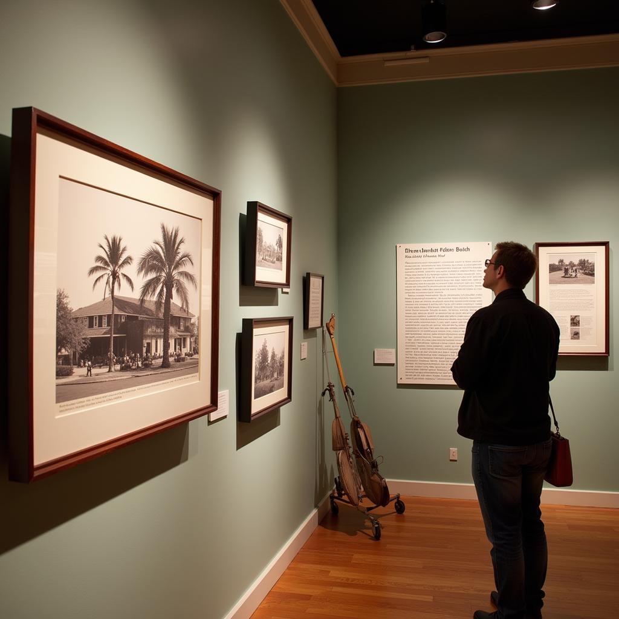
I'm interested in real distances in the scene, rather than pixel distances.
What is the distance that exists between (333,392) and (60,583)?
296cm

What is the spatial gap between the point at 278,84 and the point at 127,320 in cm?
203

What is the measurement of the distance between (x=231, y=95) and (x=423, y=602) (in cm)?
257

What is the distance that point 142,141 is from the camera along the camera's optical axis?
182 centimetres

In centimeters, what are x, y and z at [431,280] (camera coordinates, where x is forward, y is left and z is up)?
(458, -96, 23)

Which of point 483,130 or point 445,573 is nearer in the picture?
point 445,573

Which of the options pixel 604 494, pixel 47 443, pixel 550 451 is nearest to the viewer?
pixel 47 443

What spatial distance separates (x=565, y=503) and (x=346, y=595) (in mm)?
2244

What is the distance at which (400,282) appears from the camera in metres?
4.63

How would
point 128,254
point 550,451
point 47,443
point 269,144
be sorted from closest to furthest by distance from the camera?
point 47,443, point 128,254, point 550,451, point 269,144

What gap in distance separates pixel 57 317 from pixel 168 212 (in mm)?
623

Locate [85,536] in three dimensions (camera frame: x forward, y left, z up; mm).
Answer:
(1549, 594, -602)

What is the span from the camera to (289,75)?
342cm

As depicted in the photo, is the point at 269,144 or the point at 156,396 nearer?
the point at 156,396

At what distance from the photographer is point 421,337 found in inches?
181

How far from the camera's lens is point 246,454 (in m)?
2.72

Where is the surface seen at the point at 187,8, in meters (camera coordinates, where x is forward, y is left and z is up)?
(2.10, 0.44, 1.08)

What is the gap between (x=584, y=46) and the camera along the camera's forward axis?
437 centimetres

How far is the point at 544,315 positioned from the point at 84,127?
194 cm

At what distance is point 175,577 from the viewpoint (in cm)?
204

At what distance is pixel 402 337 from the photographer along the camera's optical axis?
4.62 m

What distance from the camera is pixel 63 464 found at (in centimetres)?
138

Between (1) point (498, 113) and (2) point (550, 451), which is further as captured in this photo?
(1) point (498, 113)
